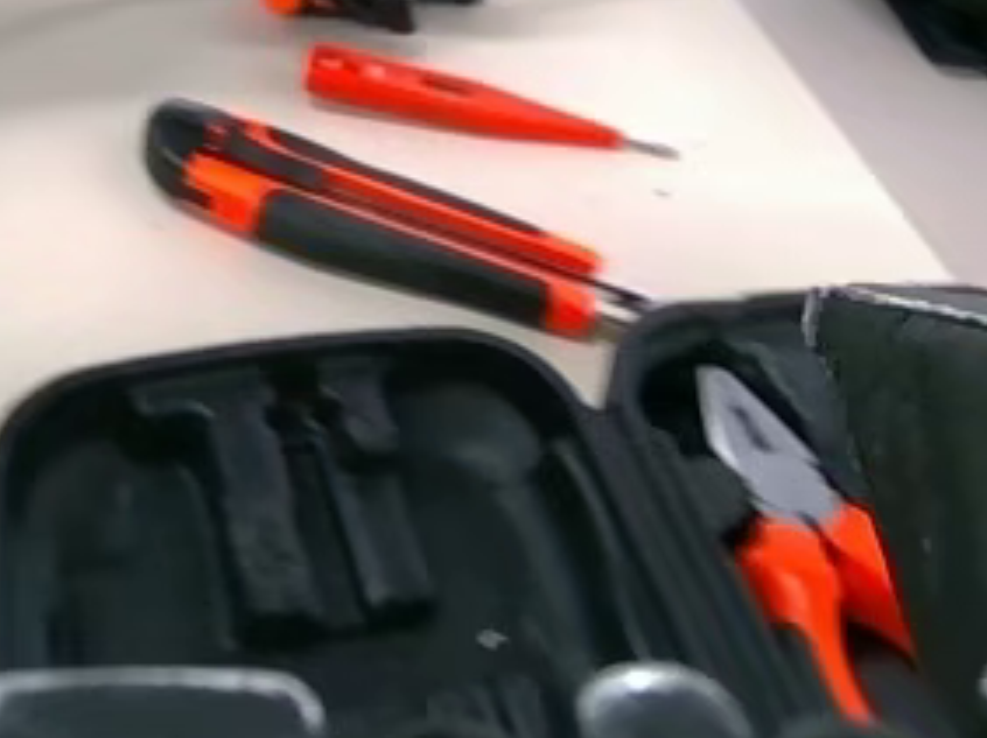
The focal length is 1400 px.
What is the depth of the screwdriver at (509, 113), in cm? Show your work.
Real size ≈ 12.7 cm
Endpoints: (306, 67), (678, 152)
Size in the image = √((678 - 306)² + (152 - 67)²) = 382 px
Distance from the camera = focal length · real size / size in the image = 1400 · 12.7 / 382 = 46.5 cm
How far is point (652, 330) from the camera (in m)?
0.36
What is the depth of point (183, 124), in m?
0.40
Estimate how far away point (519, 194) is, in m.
0.43
